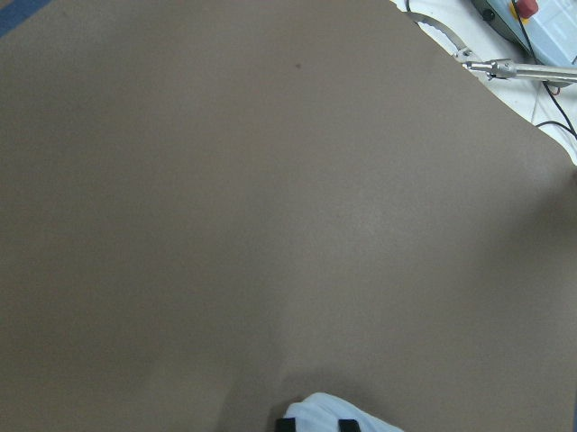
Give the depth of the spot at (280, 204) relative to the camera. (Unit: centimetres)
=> 22.8 cm
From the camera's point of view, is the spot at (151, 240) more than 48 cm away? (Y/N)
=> N
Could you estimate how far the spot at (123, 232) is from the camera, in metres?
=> 0.188 m
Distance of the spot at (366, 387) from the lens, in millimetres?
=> 214 mm
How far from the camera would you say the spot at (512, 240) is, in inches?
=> 11.8 in
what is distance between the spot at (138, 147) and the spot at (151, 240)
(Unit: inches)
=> 1.9 in
